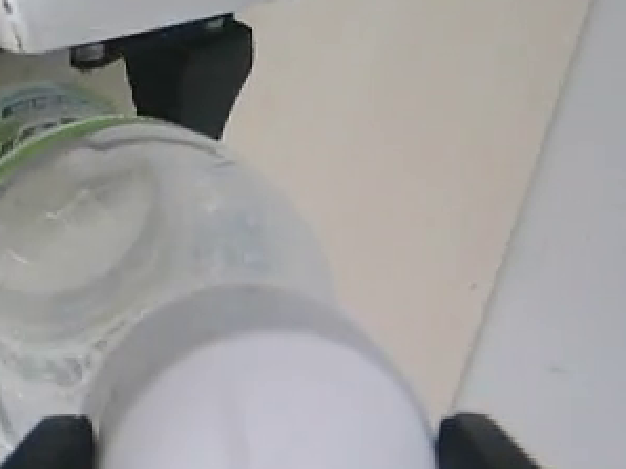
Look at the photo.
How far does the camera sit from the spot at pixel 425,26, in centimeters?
42.3 centimeters

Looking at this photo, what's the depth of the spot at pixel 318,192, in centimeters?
39.9 centimeters

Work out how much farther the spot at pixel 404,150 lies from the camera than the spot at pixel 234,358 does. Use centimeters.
32.0 centimeters

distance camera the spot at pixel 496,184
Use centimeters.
46.2 centimeters

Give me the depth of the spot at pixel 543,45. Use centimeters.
46.9 centimeters

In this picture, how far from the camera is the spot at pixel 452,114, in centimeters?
43.9 centimeters

